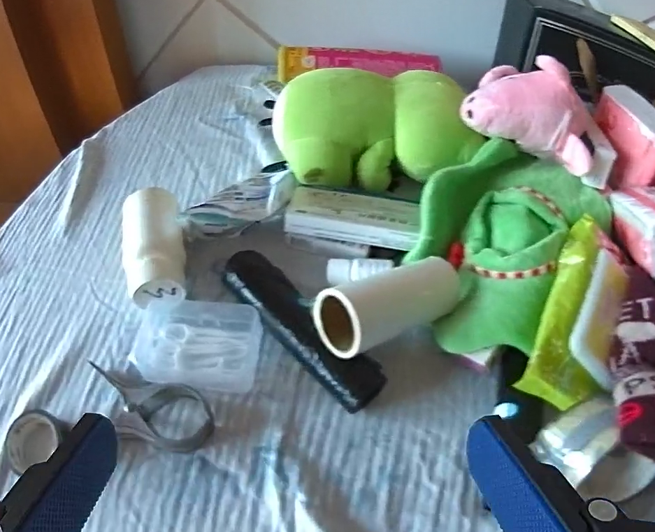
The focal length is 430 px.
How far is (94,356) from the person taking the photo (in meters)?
0.295

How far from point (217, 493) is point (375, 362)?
14.1cm

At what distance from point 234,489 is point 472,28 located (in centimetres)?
65.0

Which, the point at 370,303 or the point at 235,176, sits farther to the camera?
the point at 235,176

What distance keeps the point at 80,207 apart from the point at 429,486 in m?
0.415

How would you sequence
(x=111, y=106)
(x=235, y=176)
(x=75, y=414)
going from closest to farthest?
(x=75, y=414), (x=235, y=176), (x=111, y=106)

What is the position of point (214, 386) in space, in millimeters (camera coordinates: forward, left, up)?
(289, 79, -85)

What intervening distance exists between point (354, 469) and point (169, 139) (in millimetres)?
407

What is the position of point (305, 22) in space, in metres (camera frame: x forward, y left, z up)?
(0.529, 0.024, 0.337)

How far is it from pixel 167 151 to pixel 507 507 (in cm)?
47.1

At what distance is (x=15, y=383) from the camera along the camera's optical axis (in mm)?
274

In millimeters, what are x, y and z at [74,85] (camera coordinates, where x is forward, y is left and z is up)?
(594, 419, 313)

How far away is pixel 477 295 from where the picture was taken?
0.309 m

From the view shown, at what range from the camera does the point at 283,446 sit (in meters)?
0.266

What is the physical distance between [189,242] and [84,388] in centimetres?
15.2

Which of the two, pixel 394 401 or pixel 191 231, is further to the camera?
pixel 191 231

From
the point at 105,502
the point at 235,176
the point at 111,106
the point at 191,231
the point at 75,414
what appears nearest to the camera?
the point at 105,502

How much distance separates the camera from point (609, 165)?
318mm

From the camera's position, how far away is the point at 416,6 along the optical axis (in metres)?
0.526

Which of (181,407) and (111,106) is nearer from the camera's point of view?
(181,407)

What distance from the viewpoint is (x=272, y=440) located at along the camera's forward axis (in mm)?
268

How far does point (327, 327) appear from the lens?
283mm

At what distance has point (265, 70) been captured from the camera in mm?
577
